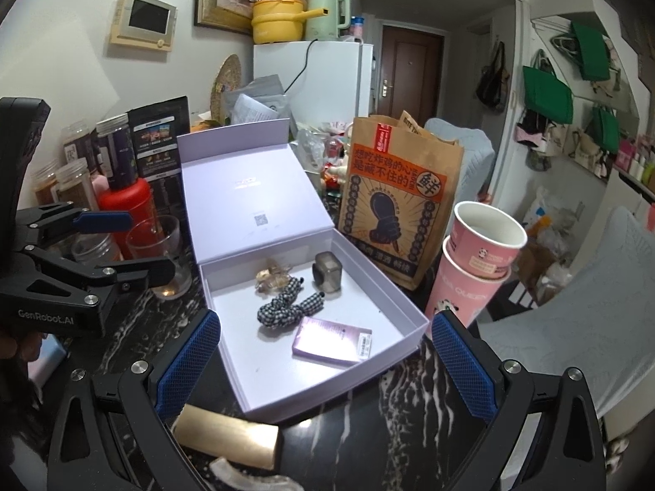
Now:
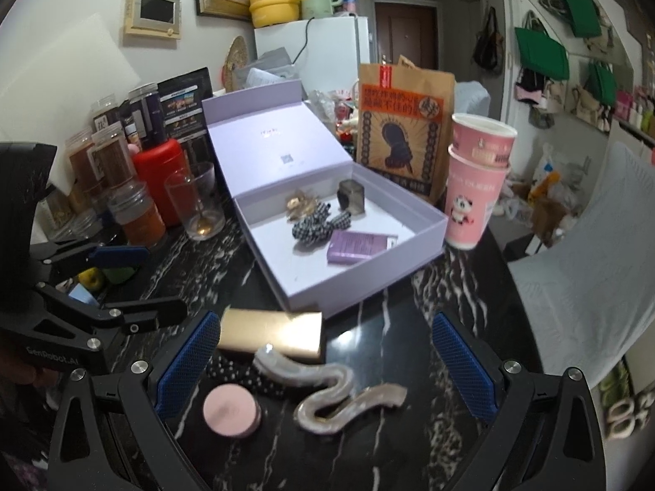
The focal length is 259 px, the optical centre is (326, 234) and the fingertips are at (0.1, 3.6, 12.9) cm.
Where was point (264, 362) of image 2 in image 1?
[219, 475]
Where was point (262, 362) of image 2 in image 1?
[217, 475]
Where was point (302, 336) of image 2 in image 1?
[257, 448]
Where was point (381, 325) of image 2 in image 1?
[340, 431]
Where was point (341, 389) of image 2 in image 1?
out of view
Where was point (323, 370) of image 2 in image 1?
[275, 487]
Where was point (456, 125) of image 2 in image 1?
[458, 223]
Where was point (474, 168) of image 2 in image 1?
[469, 277]
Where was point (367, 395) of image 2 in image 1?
out of view
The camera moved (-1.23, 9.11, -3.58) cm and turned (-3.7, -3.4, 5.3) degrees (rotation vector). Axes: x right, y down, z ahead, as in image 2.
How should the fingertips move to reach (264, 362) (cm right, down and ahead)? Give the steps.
Match in image 1: (219, 475)
Lens distortion: too large to triangulate
Depth by eye ~ 17.5 cm
Right of the camera ~ -4.7 cm
Down from the camera ~ 9.7 cm
Offset = (right, down, depth) - fingertips = (-4.7, 9.7, 17.5) - (0.1, 3.6, 12.9) = (-4.8, 6.1, 4.6) cm
Between the fingers? no
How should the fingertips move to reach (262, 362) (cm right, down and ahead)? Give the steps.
Match in image 1: (217, 475)
Lens distortion: too large to triangulate
Depth by eye ~ 17.5 cm
Right of the camera ~ -4.8 cm
Down from the camera ~ 9.7 cm
Offset = (right, down, depth) - fingertips = (-4.8, 9.7, 17.5) - (0.1, 3.6, 12.9) = (-4.9, 6.1, 4.6) cm
Between the fingers? no
